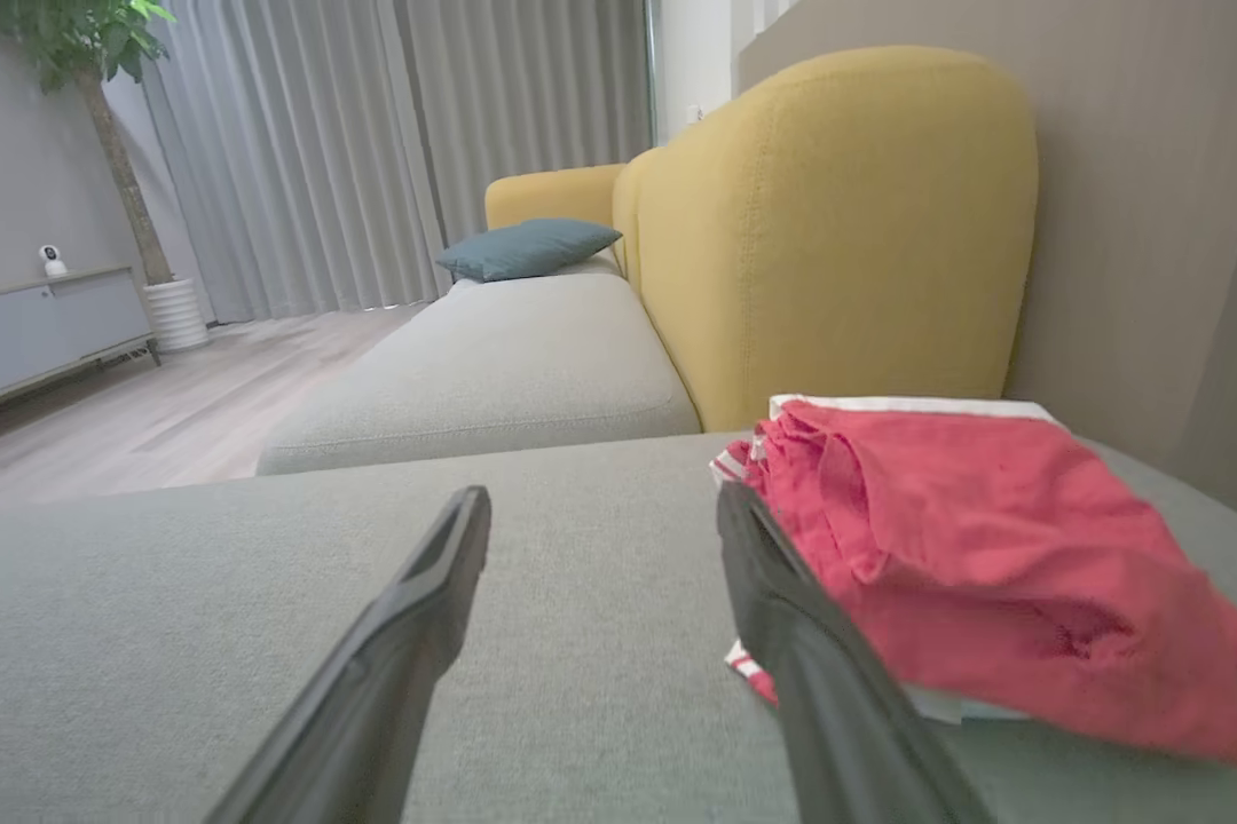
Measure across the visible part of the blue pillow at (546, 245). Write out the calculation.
Actual size ≈ 53.2 cm
Endpoints: (452, 271), (610, 228)
Size in pixels = √((610 − 452)² + (271 − 228)²) = 164 px
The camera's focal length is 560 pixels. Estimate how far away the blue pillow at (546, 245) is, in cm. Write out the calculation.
Depth = focal length × actual size / size in pixels = 560 × 53.2 / 164 = 181.7 cm
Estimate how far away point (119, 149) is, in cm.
279.9
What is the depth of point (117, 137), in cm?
277.3
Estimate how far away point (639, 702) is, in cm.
23.2
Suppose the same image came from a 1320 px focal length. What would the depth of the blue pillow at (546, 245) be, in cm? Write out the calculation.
Depth = focal length × actual size / size in pixels = 1320 × 53.2 / 164 = 428.2 cm
